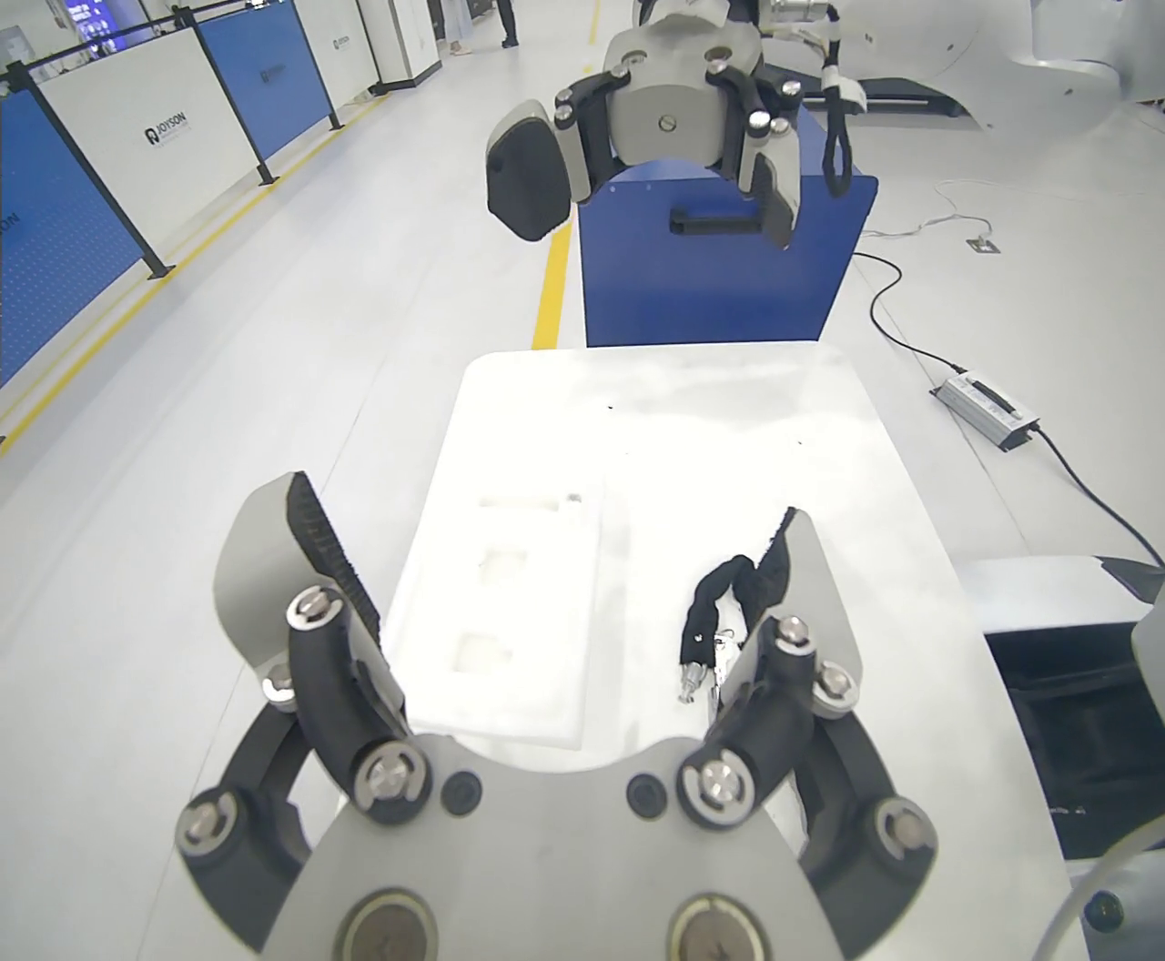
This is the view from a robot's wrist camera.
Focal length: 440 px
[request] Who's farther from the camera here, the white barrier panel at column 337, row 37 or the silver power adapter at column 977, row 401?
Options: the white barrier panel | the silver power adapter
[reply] the white barrier panel
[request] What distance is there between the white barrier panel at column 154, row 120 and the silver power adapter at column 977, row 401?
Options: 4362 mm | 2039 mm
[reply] 4362 mm
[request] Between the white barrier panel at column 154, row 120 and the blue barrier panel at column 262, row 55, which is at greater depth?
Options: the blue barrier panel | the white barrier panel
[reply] the blue barrier panel
